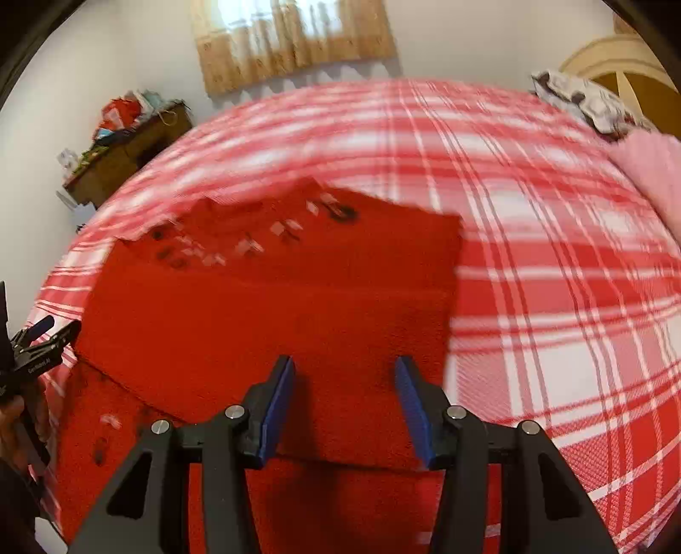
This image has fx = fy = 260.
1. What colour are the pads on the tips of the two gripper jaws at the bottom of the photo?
The pads on the tips of the gripper jaws are blue.
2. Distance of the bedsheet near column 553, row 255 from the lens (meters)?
~0.161 meters
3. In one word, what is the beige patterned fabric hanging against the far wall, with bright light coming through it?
Curtain
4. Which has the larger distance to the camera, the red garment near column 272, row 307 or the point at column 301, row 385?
the red garment near column 272, row 307
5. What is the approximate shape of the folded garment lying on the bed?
Roughly rectangular
